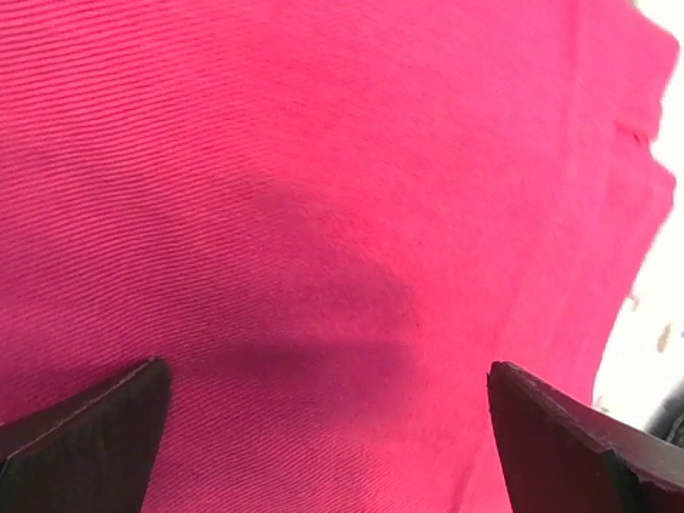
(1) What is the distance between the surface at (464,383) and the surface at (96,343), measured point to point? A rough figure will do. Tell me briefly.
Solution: Best guess: 116 mm.
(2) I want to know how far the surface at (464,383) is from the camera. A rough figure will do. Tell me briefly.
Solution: 187 mm from the camera.
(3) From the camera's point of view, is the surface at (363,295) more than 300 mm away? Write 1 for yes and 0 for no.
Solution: 0
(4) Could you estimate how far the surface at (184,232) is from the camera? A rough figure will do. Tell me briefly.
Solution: Maybe 136 mm.
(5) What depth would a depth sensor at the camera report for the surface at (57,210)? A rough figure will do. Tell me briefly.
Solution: The depth is 124 mm.
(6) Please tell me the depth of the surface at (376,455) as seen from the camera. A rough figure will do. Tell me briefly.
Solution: I'd estimate 173 mm.
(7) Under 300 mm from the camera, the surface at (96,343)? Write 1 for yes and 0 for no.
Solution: 1
